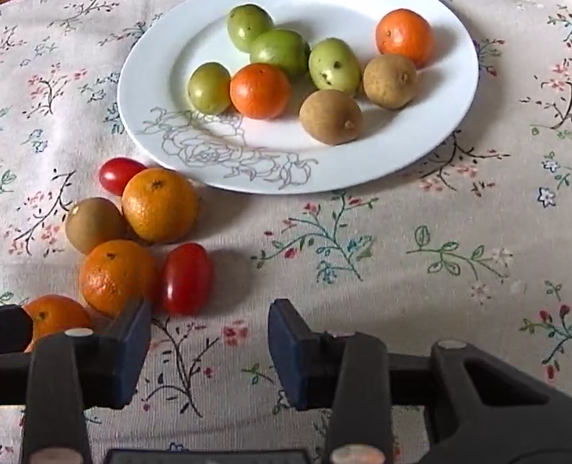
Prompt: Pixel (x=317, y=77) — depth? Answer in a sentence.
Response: Pixel (x=317, y=77) has a depth from the camera of 25.0 cm.

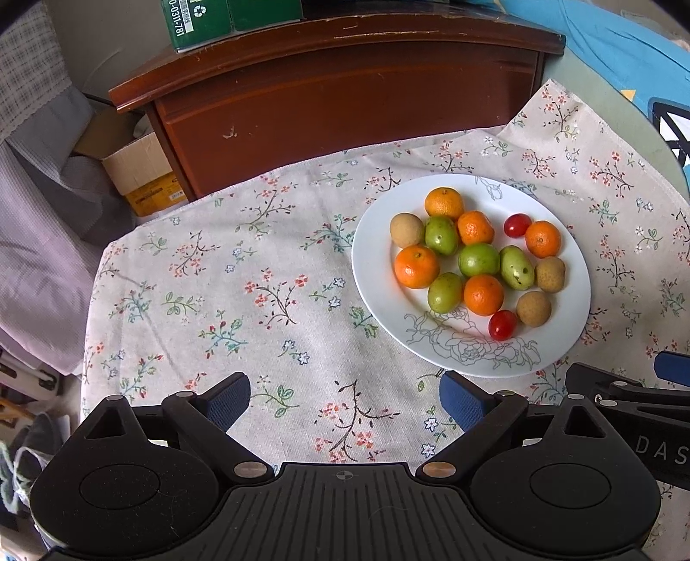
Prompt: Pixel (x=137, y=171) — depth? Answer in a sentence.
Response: Pixel (x=137, y=171) has a depth from the camera of 37.3 cm.

